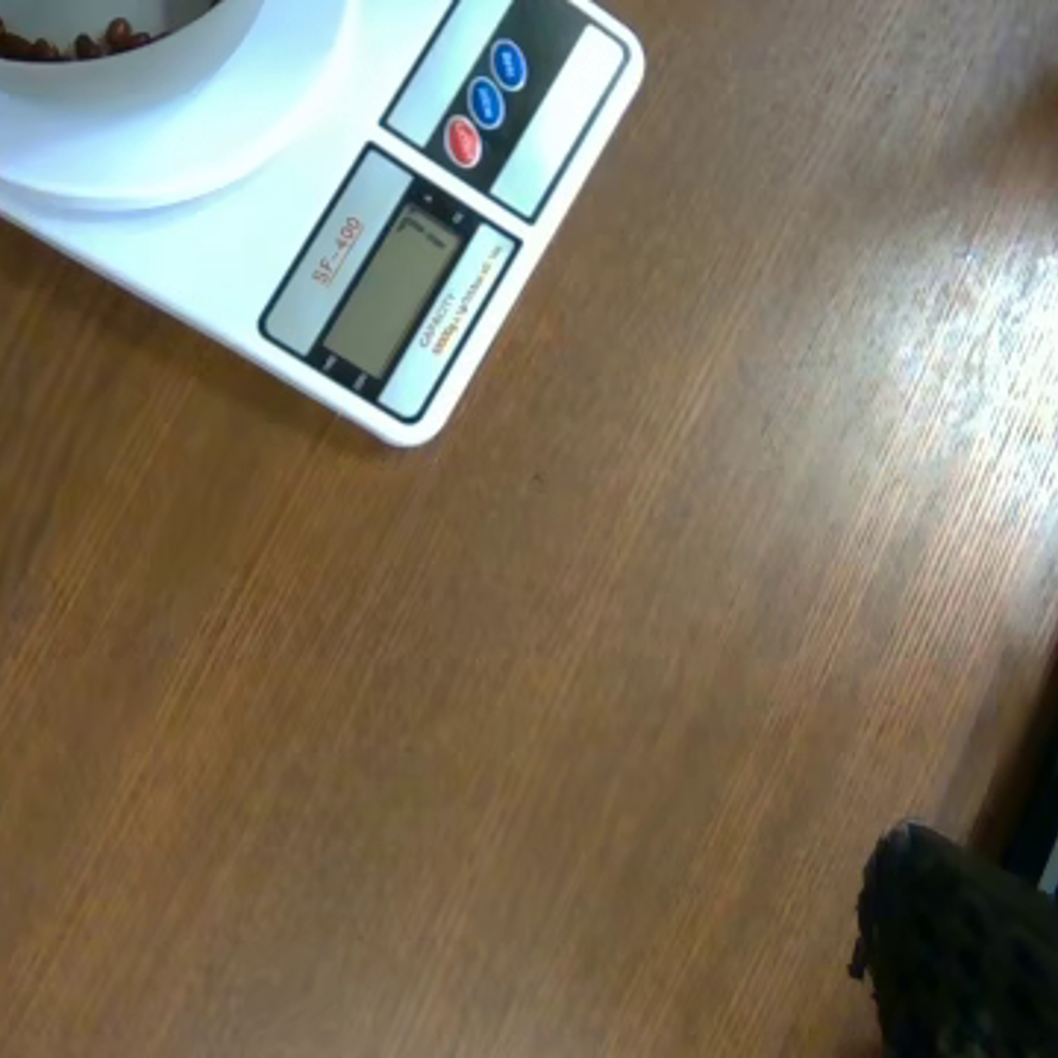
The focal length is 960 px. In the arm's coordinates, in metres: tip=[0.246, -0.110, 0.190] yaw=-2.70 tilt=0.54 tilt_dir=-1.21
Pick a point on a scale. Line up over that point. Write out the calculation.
Scale: pixel (304, 166)
Going straight down, the gripper lands at: (396, 693)
Offset right in the picture: about -0.029 m
Offset up in the picture: about 0.156 m
Picture right, in the arm's axes = (cos(yaw), sin(yaw)) = (cos(-2.70), sin(-2.70)) = (-0.904, -0.427)
Picture up, in the arm's axes = (-sin(yaw), cos(yaw)) = (0.427, -0.904)
Move = offset right * picture right + offset up * picture up = -0.029 * (-0.904, -0.427) + 0.156 * (0.427, -0.904) = (0.093, -0.129) m
Target = tip + move = (0.246, -0.110) + (0.093, -0.129) = (0.339, -0.239) m
Length of the move = sqrt(0.093^2 + (-0.129)^2) = 0.159 m
Lined up before moving (within 0.02 m)? 0.159 >= 0.02, so no
